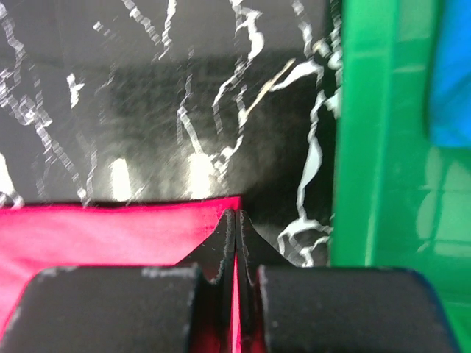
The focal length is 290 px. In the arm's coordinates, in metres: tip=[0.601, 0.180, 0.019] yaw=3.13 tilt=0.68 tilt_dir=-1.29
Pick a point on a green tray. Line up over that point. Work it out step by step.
Green tray: at (402, 193)
Spot straight below the gripper: (236, 214)
Offset right in the picture ~ 0.078 m
Offset up in the picture ~ 0.017 m
Picture right, in the arm's axes = (cos(yaw), sin(yaw)) = (cos(3.13), sin(3.13)) = (-1.000, 0.012)
Picture up, in the arm's axes = (-sin(yaw), cos(yaw)) = (-0.012, -1.000)
Move = offset right * picture right + offset up * picture up = 0.078 * (-1.000, 0.012) + 0.017 * (-0.012, -1.000) = (-0.078, -0.016) m
Goal = tip + move = (0.601, 0.180) + (-0.078, -0.016) = (0.523, 0.164) m
Distance to move = sqrt((-0.078)**2 + (-0.016)**2) = 0.080 m
Lined up to begin with (within 0.02 m)? 0.080 >= 0.02, so no
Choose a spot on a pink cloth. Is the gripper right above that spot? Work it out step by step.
Pink cloth: at (41, 238)
Spot straight below the gripper: (236, 214)
Offset right in the picture ~ -0.127 m
Offset up in the picture ~ -0.023 m
Picture right, in the arm's axes = (cos(yaw), sin(yaw)) = (cos(3.13), sin(3.13)) = (-1.000, 0.012)
Picture up, in the arm's axes = (-sin(yaw), cos(yaw)) = (-0.012, -1.000)
Move = offset right * picture right + offset up * picture up = -0.127 * (-1.000, 0.012) + (-0.023) * (-0.012, -1.000) = (0.127, 0.021) m
Goal = tip + move = (0.601, 0.180) + (0.127, 0.021) = (0.728, 0.201) m
Distance to move = sqrt(0.127**2 + 0.021**2) = 0.129 m
Lined up (within 0.02 m)? 0.129 >= 0.02, so no
